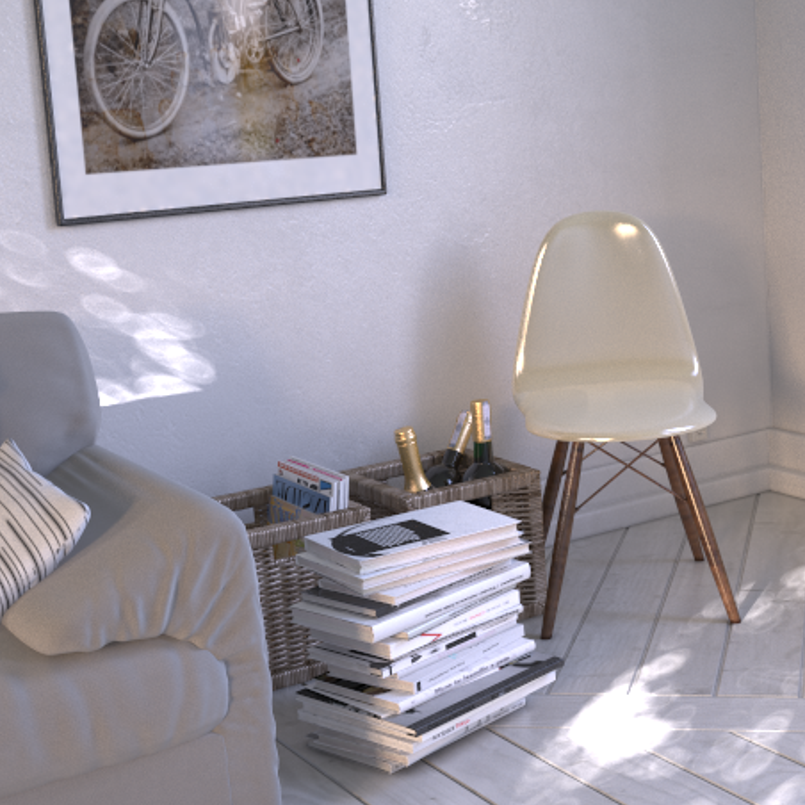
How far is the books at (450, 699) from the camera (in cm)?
233.2
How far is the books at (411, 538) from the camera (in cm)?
234.9
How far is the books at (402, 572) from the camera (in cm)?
235.0
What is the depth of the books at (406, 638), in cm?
235.3
